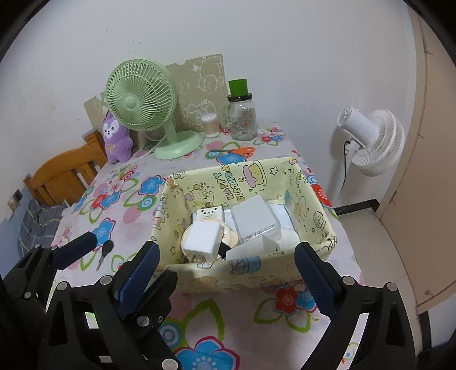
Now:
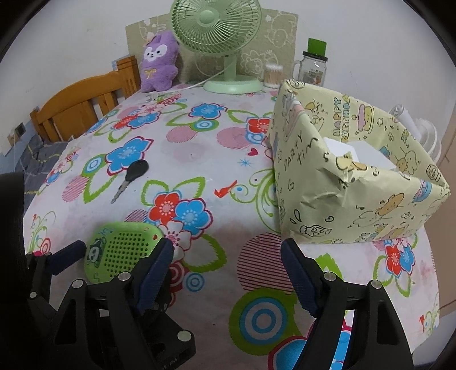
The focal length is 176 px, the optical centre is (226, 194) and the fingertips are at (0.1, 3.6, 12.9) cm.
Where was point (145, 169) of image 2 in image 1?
[111, 247]
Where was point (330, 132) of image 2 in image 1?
[224, 198]
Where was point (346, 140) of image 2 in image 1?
[242, 199]
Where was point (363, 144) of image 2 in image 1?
[254, 202]
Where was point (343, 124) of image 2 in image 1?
[233, 188]
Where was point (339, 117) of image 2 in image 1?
[225, 186]
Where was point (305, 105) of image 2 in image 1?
[192, 188]
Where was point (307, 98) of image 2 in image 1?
[191, 182]
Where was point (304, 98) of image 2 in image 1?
[188, 183]
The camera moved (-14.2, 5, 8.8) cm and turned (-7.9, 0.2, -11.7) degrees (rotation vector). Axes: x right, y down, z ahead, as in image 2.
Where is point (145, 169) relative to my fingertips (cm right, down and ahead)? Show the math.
Match in image 1: (111, 247)
Lens distortion: too large to triangulate
Depth by eye ≈ 21.0 cm
Right of the camera ≈ -10.6 cm
Down from the camera ≈ -3.3 cm
From the fingertips = (right, down, depth) - fingertips = (-10.6, -3.3, 21.0) - (0.1, 3.6, 12.9) = (-10.7, -6.9, 8.1) cm
Between the fingers? no
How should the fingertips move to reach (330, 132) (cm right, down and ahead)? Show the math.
Match in image 1: (224, 198)
Lens distortion: too large to triangulate
Depth by eye ≈ 19.5 cm
Right of the camera ≈ 13.9 cm
Down from the camera ≈ -8.4 cm
From the fingertips = (right, down, depth) - fingertips = (13.9, -8.4, 19.5) - (0.1, 3.6, 12.9) = (13.8, -12.0, 6.6) cm
Between the fingers? no
